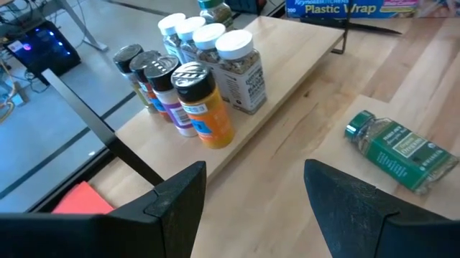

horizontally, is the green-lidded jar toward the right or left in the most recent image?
Right
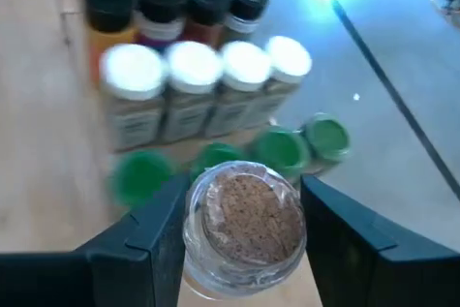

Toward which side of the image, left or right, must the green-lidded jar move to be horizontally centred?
Right
